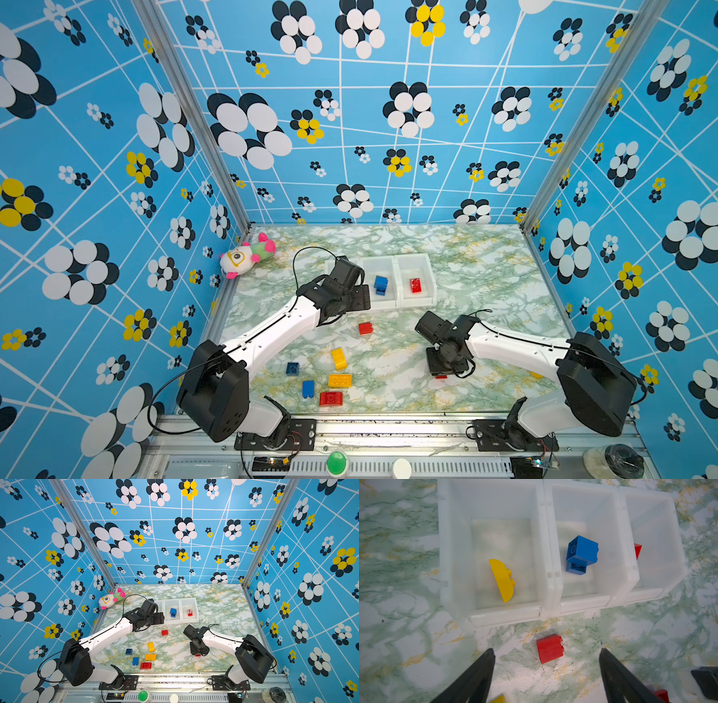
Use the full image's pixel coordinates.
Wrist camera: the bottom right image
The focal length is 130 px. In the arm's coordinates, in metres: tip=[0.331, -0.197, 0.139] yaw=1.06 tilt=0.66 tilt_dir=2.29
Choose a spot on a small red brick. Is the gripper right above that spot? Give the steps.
Small red brick: at (550, 648)
Where the gripper would land: (525, 626)
Error right in the image ~ 0.040 m
Error up in the image ~ -0.032 m
Image right, in the arm's axes = (cos(yaw), sin(yaw)) = (cos(1.06), sin(1.06)) = (0.489, 0.872)
Image up, in the arm's axes = (-sin(yaw), cos(yaw)) = (-0.872, 0.489)
Move = error right * image right + error up * image up = 0.040 * (0.489, 0.872) + (-0.032) * (-0.872, 0.489) = (0.047, 0.019) m
Goal = tip + move = (0.331, -0.197) + (0.047, 0.019) = (0.378, -0.178) m
Distance to move = sqrt(0.047**2 + 0.019**2) = 0.051 m
Lined up (within 0.02 m)? 0.051 >= 0.02, so no
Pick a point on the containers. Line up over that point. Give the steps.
Containers: at (545, 537)
Where the gripper would land: (525, 626)
Error right in the image ~ 0.014 m
Error up in the image ~ 0.114 m
Image right, in the arm's axes = (cos(yaw), sin(yaw)) = (cos(1.06), sin(1.06)) = (0.489, 0.872)
Image up, in the arm's axes = (-sin(yaw), cos(yaw)) = (-0.872, 0.489)
Move = error right * image right + error up * image up = 0.014 * (0.489, 0.872) + 0.114 * (-0.872, 0.489) = (-0.093, 0.068) m
Goal = tip + move = (0.331, -0.197) + (-0.093, 0.068) = (0.238, -0.129) m
Distance to move = sqrt((-0.093)**2 + 0.068**2) = 0.115 m
Lined up before moving (within 0.02 m)? 0.115 >= 0.02, so no
